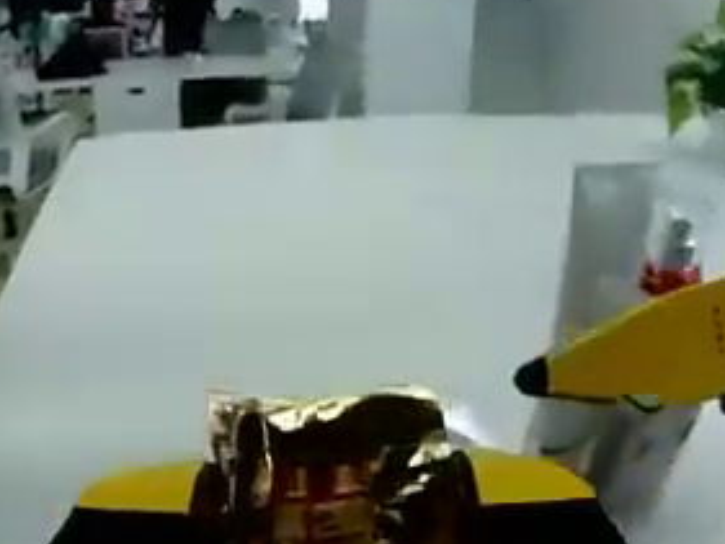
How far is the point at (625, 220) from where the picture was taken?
about 8.9 in
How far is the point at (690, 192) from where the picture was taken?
about 33.2 in
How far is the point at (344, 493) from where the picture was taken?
about 4.6 in
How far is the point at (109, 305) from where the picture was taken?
about 17.8 in
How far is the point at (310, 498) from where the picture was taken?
about 4.6 in
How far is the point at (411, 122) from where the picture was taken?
about 49.8 in
